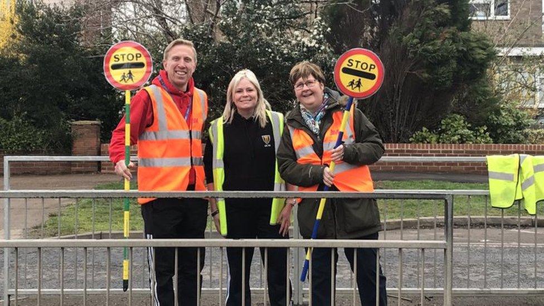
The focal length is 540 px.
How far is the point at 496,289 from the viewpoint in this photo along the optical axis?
498cm

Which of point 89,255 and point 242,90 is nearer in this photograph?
point 242,90

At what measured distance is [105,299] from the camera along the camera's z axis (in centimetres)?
520

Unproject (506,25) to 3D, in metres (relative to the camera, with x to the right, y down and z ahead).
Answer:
(9.73, -5.30, 22.23)

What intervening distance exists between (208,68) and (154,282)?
11186 mm

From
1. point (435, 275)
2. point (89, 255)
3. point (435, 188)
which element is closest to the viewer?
point (435, 275)

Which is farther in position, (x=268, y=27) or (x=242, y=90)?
(x=268, y=27)

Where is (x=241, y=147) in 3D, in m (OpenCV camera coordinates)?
(-0.22, -0.04, 3.91)

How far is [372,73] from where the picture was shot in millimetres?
3865

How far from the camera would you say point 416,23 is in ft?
47.6

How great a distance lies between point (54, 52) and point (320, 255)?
1445 cm

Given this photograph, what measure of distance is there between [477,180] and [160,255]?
1094 centimetres

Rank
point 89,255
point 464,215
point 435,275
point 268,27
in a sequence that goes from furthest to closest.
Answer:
point 268,27 → point 464,215 → point 89,255 → point 435,275

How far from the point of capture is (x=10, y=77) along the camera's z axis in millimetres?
16141

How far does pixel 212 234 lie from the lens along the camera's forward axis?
17.4ft

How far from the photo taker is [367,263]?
12.3 feet

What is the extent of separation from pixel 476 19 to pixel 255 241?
68.9 ft

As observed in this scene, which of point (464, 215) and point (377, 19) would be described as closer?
point (464, 215)

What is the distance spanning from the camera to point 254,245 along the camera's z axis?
2.96 metres

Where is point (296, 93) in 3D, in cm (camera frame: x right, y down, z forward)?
(18, -43, 392)

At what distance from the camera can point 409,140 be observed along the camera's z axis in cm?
1488

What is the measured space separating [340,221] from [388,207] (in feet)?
19.2

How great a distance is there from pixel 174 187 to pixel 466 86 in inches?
497
